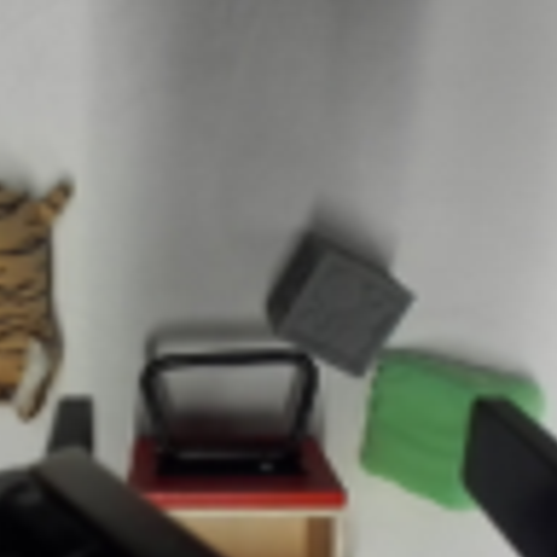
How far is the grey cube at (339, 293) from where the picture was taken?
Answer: about 39.6 centimeters
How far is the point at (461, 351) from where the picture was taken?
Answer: about 46.9 centimeters
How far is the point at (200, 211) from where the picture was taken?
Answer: about 42.5 centimeters
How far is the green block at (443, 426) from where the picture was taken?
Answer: about 43.9 centimeters
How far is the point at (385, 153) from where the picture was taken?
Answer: about 43.5 centimeters
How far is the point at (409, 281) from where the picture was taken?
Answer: about 45.4 centimeters
